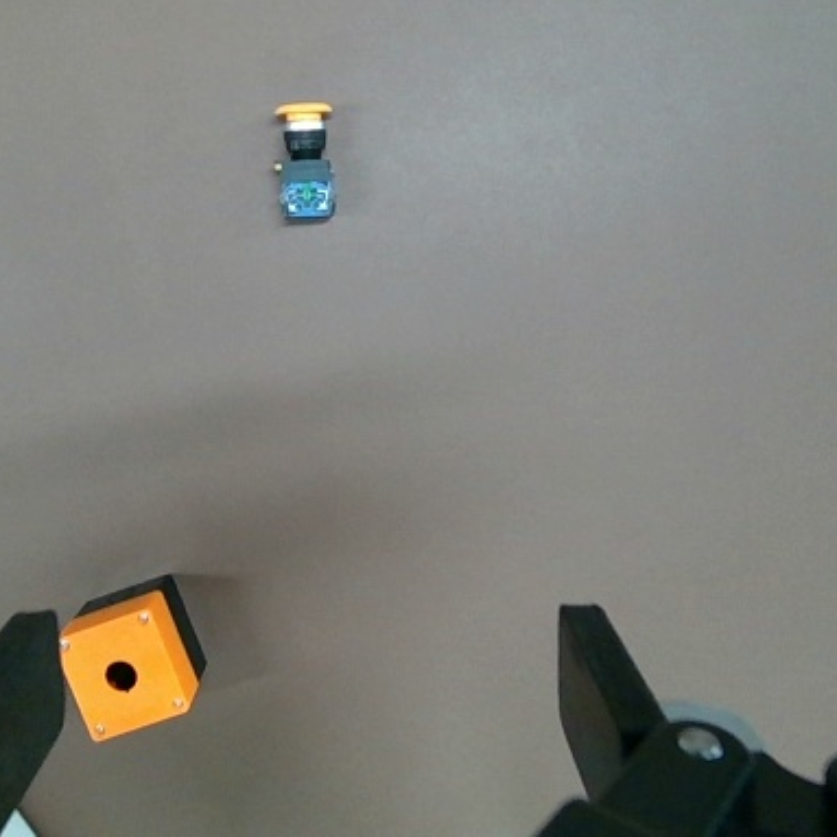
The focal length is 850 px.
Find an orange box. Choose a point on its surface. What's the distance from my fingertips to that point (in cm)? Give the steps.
Where the fingertips would meet: pixel (310, 623), depth ≈ 16.4 cm
Orange box: pixel (132, 661), depth ≈ 56.9 cm
Ahead = object depth - fingertip depth = 56.9 - 16.4 = 40.5 cm
Right of the fingertips ≈ -14.7 cm
Down from the fingertips ≈ 17.4 cm
Total distance = sqrt(ahead^2 + right^2 + down^2) = sqrt(40.5^2 + (-14.7)^2 + 17.4^2) = 46.5 cm
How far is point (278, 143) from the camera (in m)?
0.60
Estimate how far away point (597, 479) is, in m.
0.61
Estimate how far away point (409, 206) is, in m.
0.60
